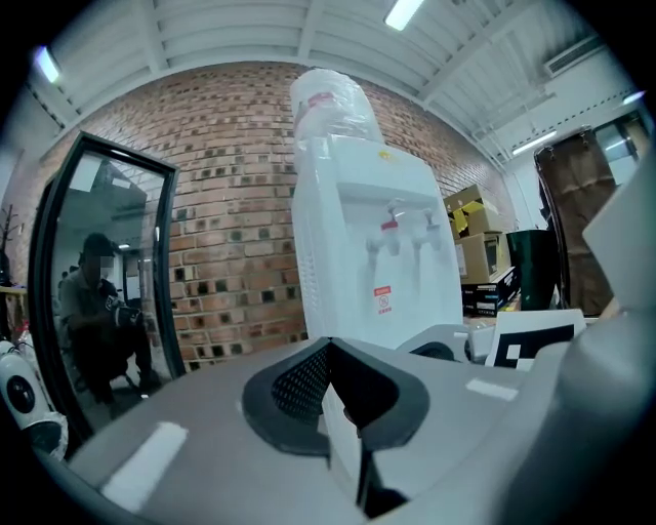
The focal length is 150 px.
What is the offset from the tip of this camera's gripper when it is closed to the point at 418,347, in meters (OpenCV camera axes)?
(0.095, 0.042, 0.034)

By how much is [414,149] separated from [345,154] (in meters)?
1.226

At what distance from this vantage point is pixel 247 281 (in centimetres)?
52.6

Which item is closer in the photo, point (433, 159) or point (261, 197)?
point (261, 197)

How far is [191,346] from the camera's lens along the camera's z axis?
1.396ft

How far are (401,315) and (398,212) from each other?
0.619 feet

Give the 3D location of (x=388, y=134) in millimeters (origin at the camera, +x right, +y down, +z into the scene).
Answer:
(452, -908, 888)

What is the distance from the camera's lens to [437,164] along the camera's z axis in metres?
1.042

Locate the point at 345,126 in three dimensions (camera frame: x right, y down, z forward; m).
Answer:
(0.045, -0.302, 0.282)

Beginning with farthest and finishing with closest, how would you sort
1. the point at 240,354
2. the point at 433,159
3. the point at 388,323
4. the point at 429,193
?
the point at 433,159 → the point at 240,354 → the point at 429,193 → the point at 388,323

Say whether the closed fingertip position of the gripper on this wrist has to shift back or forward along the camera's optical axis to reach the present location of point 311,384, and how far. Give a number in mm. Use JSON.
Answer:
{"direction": "back", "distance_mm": 31}

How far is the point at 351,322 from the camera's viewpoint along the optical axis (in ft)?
0.605

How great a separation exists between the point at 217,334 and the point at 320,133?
2.276ft

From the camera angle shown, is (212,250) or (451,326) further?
(212,250)

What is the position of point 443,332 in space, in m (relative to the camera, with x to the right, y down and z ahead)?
(0.121, 0.074, 0.130)

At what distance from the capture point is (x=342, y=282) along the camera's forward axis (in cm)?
18.8

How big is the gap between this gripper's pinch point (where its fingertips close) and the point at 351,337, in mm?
87

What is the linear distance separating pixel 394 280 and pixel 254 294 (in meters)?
0.475

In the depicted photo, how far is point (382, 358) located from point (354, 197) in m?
0.226

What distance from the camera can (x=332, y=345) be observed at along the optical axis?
96 millimetres

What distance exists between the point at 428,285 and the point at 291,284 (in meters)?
0.450

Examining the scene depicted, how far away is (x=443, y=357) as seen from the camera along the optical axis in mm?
119

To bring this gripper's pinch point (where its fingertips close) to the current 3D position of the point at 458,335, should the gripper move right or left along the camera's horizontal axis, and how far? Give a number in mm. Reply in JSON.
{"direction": "right", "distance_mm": 120}

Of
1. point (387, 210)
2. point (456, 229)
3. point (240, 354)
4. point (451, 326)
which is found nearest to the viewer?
point (451, 326)

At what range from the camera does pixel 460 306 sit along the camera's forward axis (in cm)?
26.6

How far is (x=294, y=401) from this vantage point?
0.065 meters

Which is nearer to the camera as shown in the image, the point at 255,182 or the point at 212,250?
the point at 212,250
